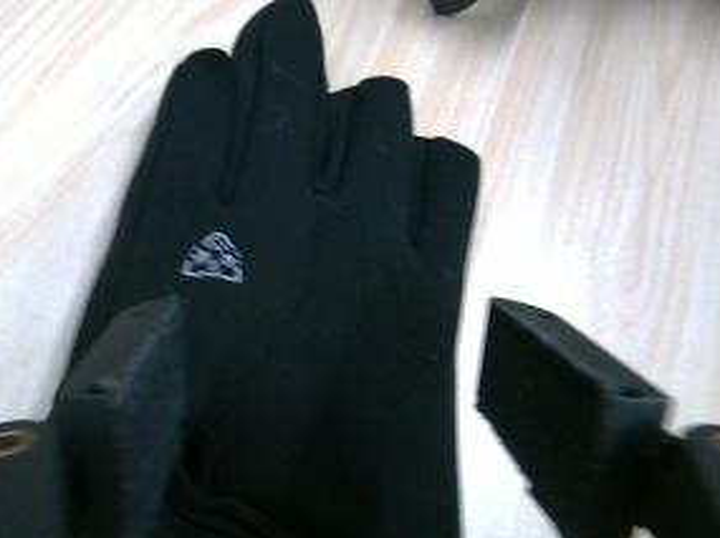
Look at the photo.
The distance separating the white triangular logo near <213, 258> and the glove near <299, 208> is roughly 3 centimetres.
